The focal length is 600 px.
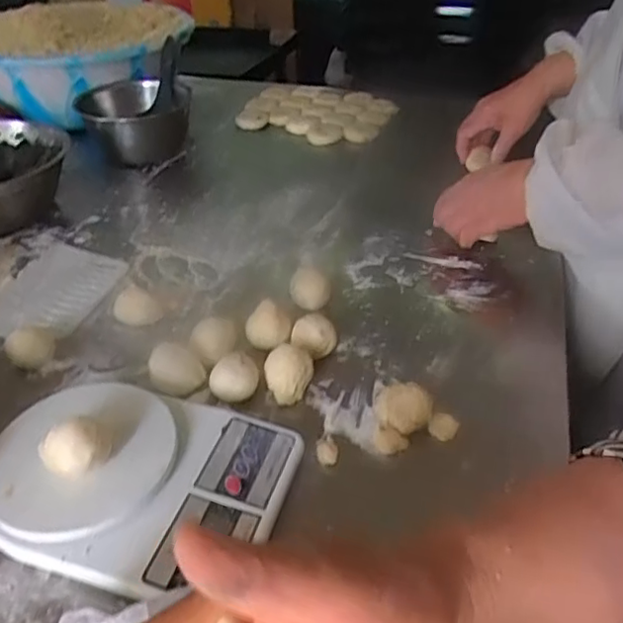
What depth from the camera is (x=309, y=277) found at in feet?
2.084

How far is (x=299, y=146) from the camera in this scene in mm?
1028

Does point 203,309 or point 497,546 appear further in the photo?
point 203,309

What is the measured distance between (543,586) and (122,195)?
2.649 ft

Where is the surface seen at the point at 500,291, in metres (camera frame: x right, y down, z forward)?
(0.202, -0.022, 0.645)

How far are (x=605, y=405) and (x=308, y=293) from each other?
35.9 cm

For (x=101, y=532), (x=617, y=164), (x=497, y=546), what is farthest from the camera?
(x=617, y=164)

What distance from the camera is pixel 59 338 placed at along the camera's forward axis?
595 mm

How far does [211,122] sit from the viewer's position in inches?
45.57

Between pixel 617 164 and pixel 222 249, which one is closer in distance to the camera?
pixel 617 164

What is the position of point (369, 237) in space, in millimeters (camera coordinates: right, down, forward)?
(71, -90, 743)

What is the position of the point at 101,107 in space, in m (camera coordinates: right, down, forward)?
(-0.330, -0.321, 0.950)

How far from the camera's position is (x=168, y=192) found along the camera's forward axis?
86.7cm

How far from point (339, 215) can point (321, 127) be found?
0.298m

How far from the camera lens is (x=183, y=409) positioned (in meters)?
0.487

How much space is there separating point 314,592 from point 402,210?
76.7cm

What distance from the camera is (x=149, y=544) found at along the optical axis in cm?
39.7

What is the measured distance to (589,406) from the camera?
0.679 meters

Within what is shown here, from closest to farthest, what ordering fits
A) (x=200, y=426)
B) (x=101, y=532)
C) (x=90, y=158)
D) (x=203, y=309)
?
1. (x=101, y=532)
2. (x=200, y=426)
3. (x=203, y=309)
4. (x=90, y=158)

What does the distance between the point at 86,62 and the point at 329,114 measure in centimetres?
40.5

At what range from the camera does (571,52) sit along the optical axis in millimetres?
767

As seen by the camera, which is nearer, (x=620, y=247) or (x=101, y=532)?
(x=101, y=532)

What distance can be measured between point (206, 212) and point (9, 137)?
319 millimetres
